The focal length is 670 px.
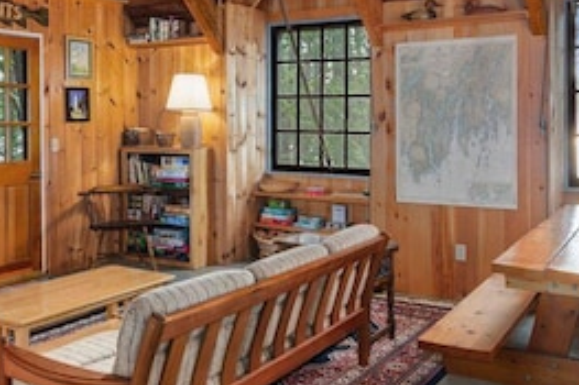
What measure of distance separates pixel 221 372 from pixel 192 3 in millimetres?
3815

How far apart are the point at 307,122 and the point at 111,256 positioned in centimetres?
227

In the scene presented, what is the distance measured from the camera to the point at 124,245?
649cm

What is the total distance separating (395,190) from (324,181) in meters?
0.85

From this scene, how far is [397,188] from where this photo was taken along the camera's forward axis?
5.41 meters

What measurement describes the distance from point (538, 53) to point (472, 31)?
0.50 metres

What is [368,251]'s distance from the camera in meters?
3.55

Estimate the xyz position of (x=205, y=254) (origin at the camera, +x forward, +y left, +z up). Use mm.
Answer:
(6141, 771, -536)

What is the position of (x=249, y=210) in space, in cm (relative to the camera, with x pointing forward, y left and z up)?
(631, 38, -14)

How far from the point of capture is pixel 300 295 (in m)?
3.10

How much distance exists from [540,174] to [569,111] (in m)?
0.59

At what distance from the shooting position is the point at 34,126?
561cm

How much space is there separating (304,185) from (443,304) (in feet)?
5.51

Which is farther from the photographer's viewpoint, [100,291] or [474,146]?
[474,146]

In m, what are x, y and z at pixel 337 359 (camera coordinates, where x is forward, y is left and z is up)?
(3.87, -0.26, -0.91)

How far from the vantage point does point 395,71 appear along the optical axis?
5287 mm

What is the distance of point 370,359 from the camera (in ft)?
12.7

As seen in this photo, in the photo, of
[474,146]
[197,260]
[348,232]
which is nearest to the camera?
[348,232]

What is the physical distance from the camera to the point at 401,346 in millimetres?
4108

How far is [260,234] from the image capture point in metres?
6.22

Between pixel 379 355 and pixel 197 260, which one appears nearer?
pixel 379 355

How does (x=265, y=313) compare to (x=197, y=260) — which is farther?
(x=197, y=260)

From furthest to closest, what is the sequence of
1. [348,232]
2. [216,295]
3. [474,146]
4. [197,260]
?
[197,260] → [474,146] → [348,232] → [216,295]
